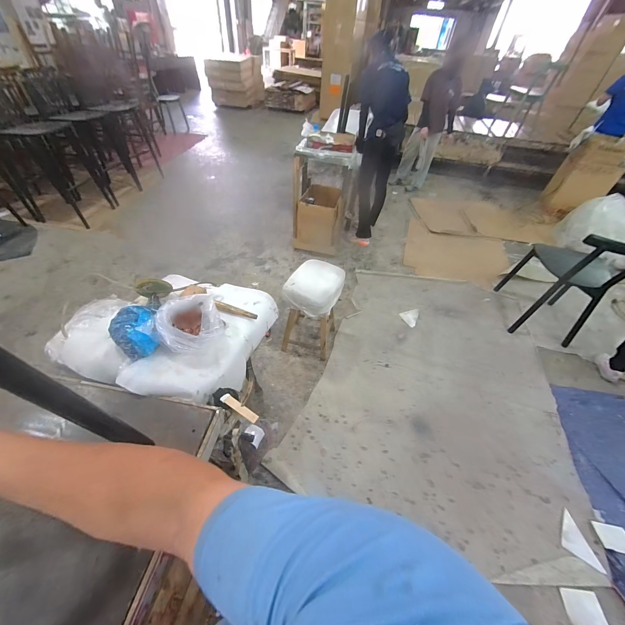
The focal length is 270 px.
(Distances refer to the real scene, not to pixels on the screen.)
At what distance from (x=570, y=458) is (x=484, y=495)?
54.3cm

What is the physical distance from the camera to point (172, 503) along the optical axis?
9.98 inches

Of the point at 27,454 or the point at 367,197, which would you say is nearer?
the point at 27,454

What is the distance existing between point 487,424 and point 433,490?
0.488 meters

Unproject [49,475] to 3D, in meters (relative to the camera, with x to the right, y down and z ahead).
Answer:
(-0.250, 0.154, 0.258)

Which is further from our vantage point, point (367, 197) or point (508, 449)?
point (367, 197)

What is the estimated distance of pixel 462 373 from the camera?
5.538 feet

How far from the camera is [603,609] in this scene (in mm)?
1008

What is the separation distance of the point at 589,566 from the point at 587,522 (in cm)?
16.2

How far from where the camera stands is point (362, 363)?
1668 millimetres

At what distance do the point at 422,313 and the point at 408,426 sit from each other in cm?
88.1

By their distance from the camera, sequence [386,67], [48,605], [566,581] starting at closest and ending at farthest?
1. [48,605]
2. [566,581]
3. [386,67]

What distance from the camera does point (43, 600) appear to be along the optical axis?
1.548 feet

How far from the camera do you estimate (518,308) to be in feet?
7.061

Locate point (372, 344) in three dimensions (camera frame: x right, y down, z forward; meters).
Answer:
(0.428, 0.226, 1.947)

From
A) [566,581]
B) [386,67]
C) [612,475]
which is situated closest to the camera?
[566,581]

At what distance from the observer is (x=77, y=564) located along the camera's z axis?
0.502 m

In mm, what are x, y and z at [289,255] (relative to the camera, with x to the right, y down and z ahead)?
(-206, -511, 2451)

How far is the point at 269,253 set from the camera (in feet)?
7.992

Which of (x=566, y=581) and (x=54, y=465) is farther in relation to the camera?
(x=566, y=581)

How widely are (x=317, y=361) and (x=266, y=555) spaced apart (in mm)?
1506

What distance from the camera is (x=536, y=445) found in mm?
1452

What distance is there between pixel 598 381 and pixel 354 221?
2.198 m
